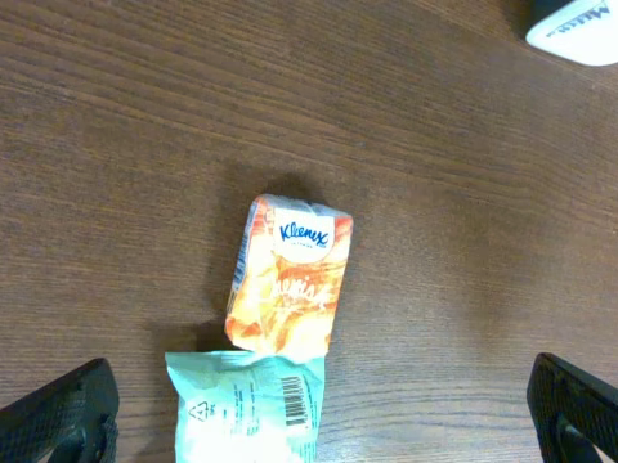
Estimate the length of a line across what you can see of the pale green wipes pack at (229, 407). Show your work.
True size ≈ 7.0 cm
Endpoints: (179, 407), (319, 407)
Apparent size = 319 - 179 = 140 px
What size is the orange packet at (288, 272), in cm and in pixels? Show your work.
True size ≈ 7.8 cm
Endpoints: (272, 352), (304, 202)
Apparent size = sqrt((304 - 272)^2 + (352 - 202)^2) = 153 px
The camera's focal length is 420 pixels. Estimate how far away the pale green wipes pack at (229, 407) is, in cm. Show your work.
Distance from the camera = focal length * true size / apparent size = 420 * 7.0 / 140 = 21.0 cm
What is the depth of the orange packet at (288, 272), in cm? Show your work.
Distance from the camera = focal length * true size / apparent size = 420 * 7.8 / 153 = 21.4 cm
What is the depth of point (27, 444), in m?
0.068
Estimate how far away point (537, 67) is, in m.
0.293
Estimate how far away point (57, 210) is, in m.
0.189
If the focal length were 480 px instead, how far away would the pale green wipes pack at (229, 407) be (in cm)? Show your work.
Distance from the camera = focal length * true size / apparent size = 480 * 7.0 / 140 = 24.0 cm
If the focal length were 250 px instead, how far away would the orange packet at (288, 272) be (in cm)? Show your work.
Distance from the camera = focal length * true size / apparent size = 250 * 7.8 / 153 = 12.7 cm
